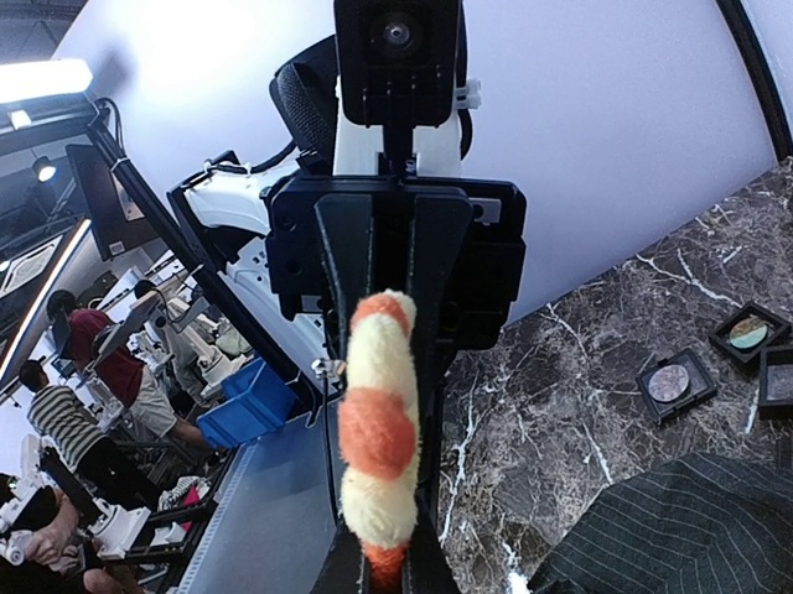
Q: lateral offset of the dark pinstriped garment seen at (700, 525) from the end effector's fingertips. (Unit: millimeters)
Right by 220 millimeters.
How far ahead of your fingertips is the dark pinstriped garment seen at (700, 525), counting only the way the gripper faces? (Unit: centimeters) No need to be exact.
About 6 centimeters.
